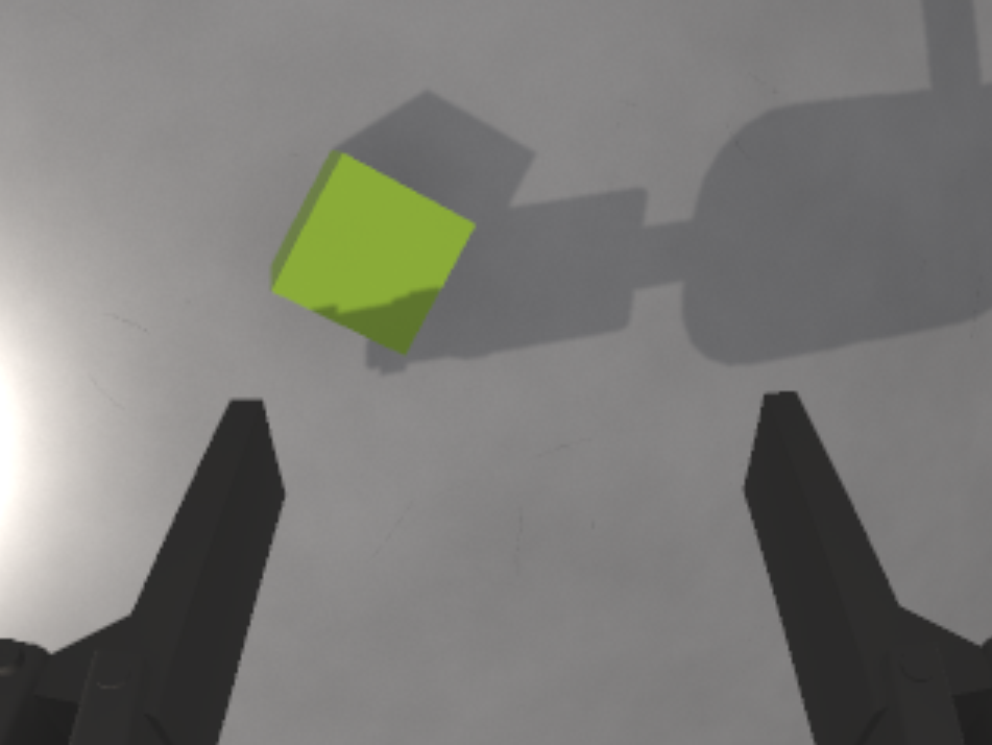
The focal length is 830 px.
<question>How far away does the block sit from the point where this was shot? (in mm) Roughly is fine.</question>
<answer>143 mm</answer>
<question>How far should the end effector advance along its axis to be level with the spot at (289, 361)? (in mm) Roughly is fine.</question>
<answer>38 mm</answer>
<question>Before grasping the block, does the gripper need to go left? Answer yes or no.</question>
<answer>Yes</answer>
